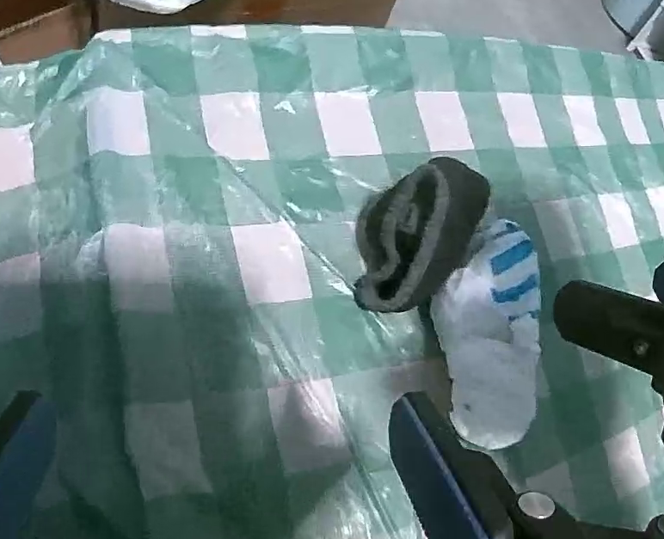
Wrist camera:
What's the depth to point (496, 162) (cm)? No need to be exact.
About 29 centimetres.

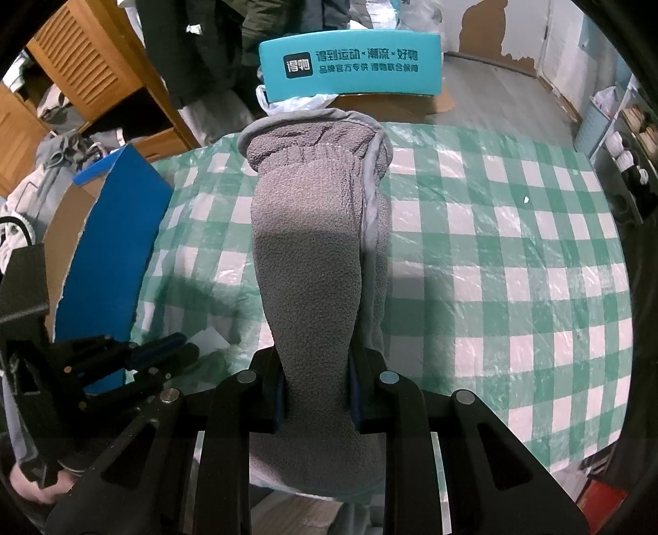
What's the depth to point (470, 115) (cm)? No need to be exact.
About 74 centimetres.

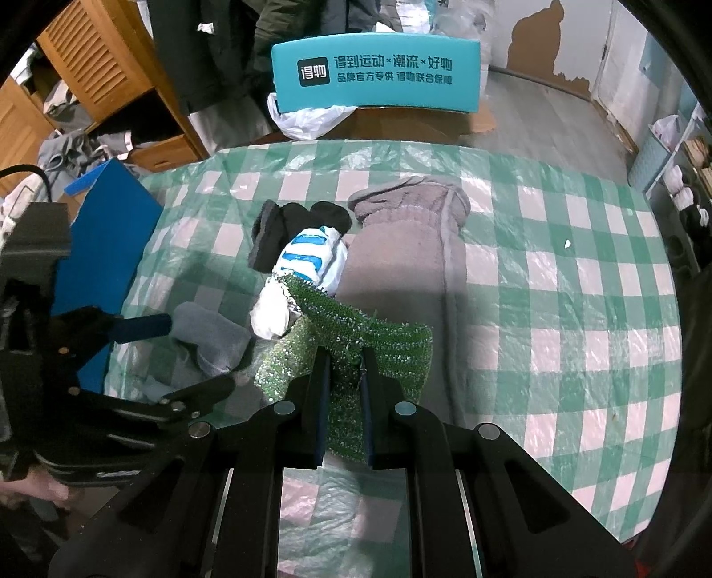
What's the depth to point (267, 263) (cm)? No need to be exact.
About 22 centimetres.

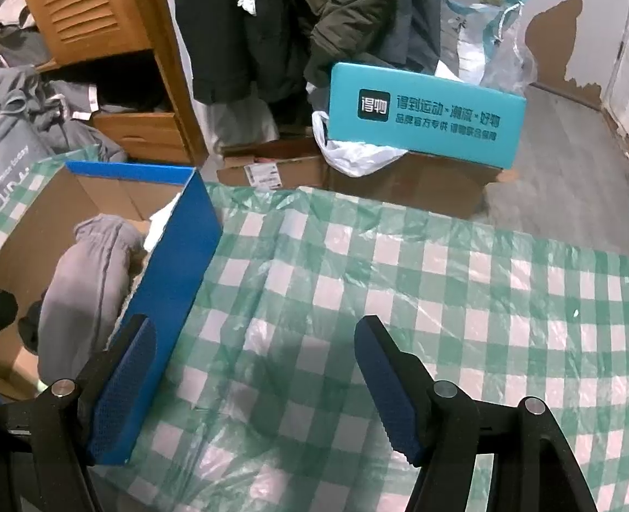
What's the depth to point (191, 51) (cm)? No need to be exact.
About 53 centimetres.

